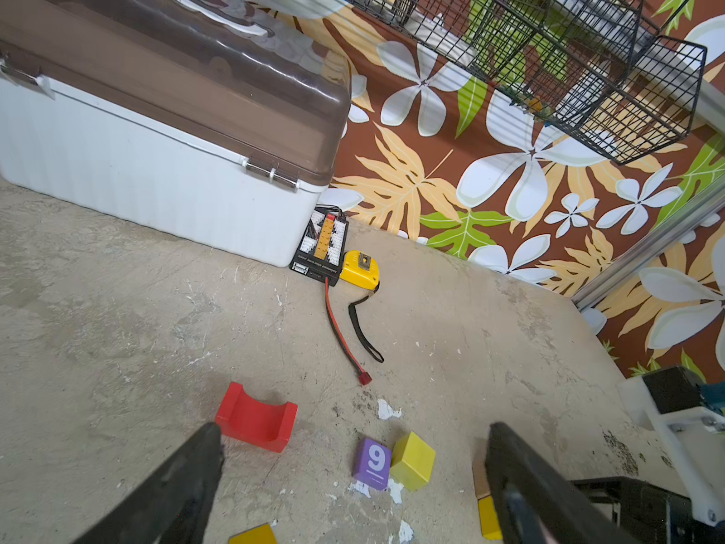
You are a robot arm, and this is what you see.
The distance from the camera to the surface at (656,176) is 58 centimetres.
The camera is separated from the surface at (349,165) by 54 centimetres.
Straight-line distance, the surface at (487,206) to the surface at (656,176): 31 centimetres.
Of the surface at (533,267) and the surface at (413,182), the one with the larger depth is the surface at (533,267).
